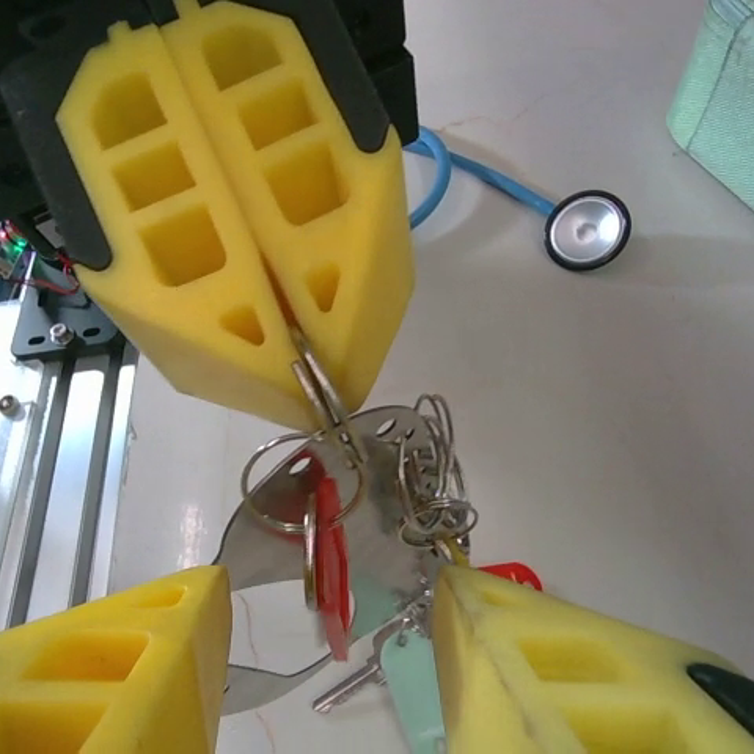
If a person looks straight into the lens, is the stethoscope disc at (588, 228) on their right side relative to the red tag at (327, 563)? no
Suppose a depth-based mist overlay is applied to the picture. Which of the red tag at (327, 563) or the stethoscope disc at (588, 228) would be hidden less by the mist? the red tag
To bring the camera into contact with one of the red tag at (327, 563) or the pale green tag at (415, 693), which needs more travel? the pale green tag
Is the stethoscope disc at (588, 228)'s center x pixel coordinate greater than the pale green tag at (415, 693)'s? yes
